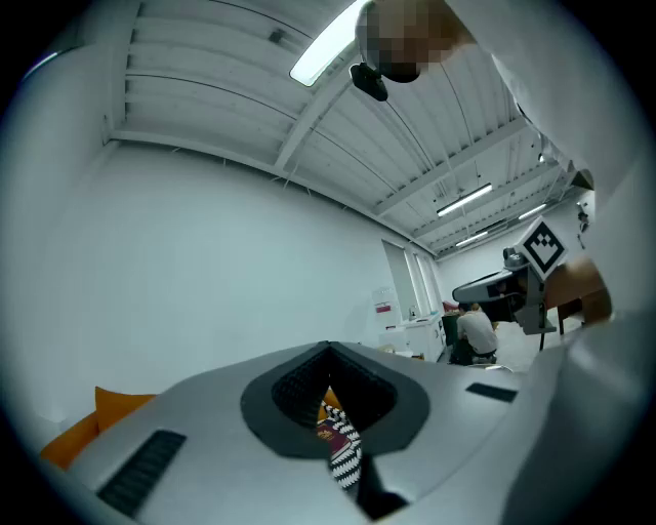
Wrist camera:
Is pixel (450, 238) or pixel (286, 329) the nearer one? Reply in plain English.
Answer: Looks like pixel (286, 329).
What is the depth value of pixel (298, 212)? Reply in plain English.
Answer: Roughly 184 cm.
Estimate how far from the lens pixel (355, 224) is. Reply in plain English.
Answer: Roughly 263 cm from the viewpoint.
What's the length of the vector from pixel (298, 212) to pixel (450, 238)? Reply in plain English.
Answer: Looks like 541 cm.
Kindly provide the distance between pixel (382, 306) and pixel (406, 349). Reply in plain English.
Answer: It comes to 55 cm.
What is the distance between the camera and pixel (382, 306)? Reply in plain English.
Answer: 171 cm.
